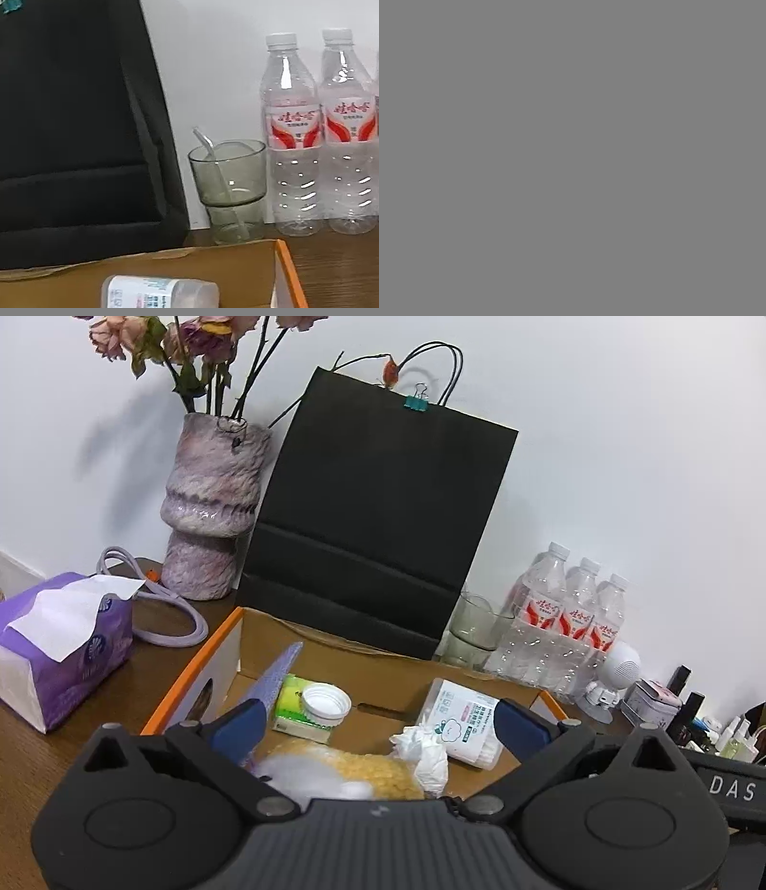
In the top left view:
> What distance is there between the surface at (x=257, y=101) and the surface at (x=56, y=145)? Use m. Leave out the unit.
0.231
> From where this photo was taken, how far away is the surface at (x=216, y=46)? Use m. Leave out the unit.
0.466
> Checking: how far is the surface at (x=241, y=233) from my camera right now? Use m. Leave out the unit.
0.455
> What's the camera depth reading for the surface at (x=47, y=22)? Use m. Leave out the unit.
0.381
